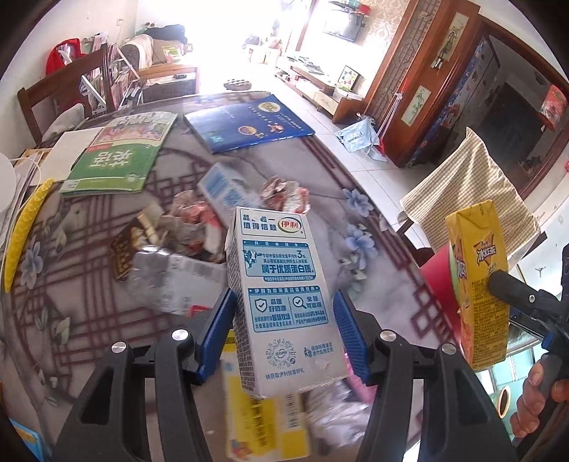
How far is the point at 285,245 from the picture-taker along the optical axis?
13.0 centimetres

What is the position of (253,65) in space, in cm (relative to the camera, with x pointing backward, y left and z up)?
(-323.4, 61.8, 340.5)

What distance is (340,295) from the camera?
11.0cm

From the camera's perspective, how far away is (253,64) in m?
3.260

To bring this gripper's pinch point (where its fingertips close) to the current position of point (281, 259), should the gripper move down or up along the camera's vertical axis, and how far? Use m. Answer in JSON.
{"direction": "up", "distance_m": 0.023}

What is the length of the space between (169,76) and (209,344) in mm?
2338

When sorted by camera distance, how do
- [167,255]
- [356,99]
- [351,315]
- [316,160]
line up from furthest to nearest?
1. [356,99]
2. [316,160]
3. [167,255]
4. [351,315]

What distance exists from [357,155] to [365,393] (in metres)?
2.161

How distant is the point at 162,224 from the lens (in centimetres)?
21.0

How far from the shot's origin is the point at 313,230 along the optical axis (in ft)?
1.013

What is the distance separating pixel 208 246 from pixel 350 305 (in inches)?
5.81

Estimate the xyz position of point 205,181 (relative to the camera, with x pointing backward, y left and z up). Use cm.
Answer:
(-22.9, 9.0, 6.5)

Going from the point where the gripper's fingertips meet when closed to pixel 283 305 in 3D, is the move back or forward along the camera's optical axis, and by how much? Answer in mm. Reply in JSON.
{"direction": "back", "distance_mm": 22}

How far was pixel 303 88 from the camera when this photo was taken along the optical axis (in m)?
2.473

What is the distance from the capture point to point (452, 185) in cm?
53.6

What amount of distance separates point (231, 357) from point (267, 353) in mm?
96

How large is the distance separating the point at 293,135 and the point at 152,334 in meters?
0.439

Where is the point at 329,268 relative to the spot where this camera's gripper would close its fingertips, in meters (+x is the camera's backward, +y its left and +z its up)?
(-0.150, -0.058, -0.003)

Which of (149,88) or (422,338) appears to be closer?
(422,338)

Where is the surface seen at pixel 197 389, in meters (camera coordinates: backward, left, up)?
(-0.166, 0.086, -0.148)

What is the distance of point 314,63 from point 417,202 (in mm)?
3311

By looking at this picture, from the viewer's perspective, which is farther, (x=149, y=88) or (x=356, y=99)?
(x=356, y=99)

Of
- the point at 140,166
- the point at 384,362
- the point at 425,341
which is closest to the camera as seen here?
the point at 384,362

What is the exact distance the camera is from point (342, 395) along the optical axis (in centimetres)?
16.7

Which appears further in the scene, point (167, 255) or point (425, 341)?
point (425, 341)

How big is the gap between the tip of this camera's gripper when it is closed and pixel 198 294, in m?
0.082

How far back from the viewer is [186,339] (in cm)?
7.1
